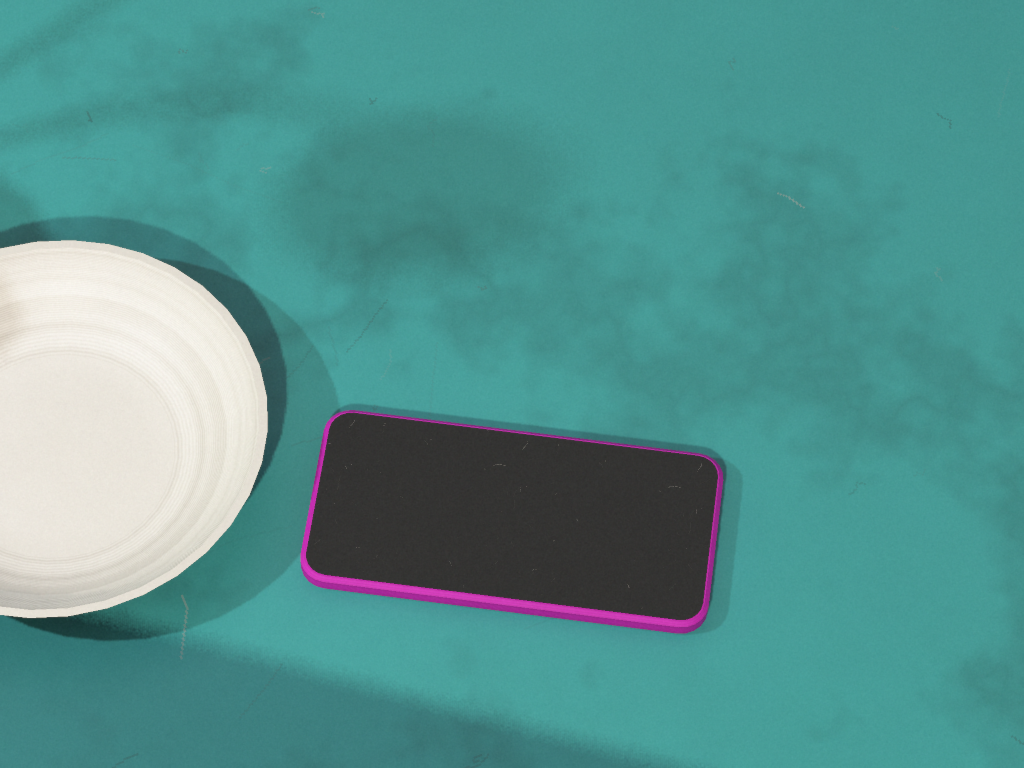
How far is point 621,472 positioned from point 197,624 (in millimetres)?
157

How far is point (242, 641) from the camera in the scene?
1121 millimetres

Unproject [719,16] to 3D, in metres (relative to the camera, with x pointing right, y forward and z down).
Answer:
(0.080, 1.256, -0.141)

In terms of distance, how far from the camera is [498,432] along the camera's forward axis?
3.787 ft

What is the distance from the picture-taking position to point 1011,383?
1.18 m

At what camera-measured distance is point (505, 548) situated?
44.54 inches

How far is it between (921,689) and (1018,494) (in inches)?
3.35

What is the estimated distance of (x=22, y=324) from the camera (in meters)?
1.17

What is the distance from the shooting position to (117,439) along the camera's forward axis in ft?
3.79

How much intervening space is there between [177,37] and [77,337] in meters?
0.14

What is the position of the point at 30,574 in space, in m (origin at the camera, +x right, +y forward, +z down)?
(-0.166, 1.125, 0.066)

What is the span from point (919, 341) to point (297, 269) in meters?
0.23

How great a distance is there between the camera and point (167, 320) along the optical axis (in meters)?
1.17

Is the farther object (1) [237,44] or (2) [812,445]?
(1) [237,44]

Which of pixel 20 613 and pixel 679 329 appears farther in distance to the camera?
pixel 679 329

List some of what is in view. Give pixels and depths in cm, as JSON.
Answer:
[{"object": "phone", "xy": [513, 521], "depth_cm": 113.7}]

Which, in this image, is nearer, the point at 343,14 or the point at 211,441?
the point at 211,441

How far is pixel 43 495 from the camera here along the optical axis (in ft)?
3.75
